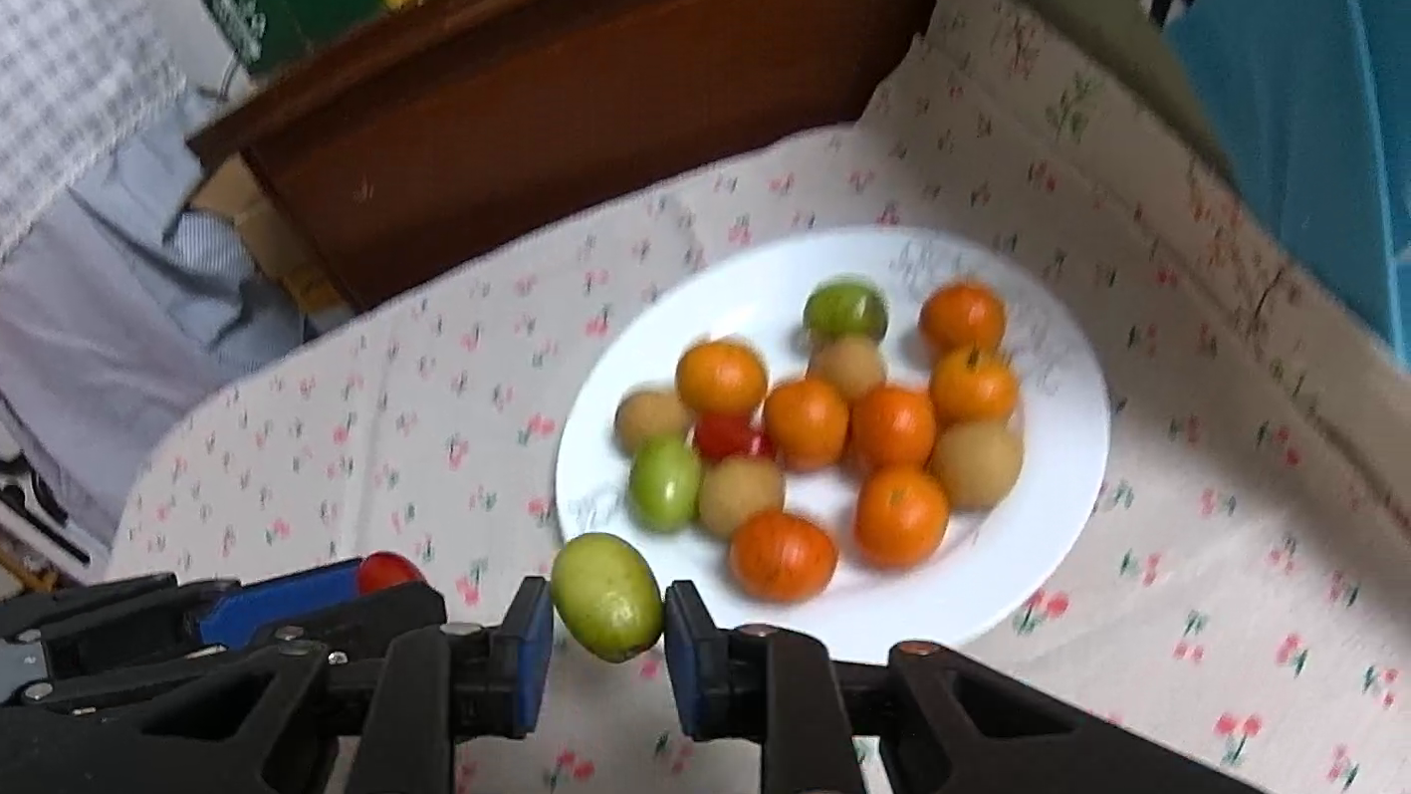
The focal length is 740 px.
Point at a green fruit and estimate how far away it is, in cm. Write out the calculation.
Pixel: (666, 473)
Endpoints: (656, 531), (673, 435)
Apparent size = √((673 − 656)² + (531 − 435)²) = 97 px
True size ≈ 3.3 cm
Distance = focal length × true size / apparent size = 740 × 3.3 / 97 = 25.2 cm
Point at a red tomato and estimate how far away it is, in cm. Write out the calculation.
Pixel: (716, 437)
Endpoints: (693, 438), (769, 438)
Apparent size = 769 − 693 = 76 px
True size ≈ 2.7 cm
Distance = focal length × true size / apparent size = 740 × 2.7 / 76 = 26.3 cm
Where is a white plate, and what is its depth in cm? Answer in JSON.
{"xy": [993, 559], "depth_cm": 19.6}
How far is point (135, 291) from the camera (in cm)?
57.7
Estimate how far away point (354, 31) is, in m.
0.358
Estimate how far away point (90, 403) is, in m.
0.617
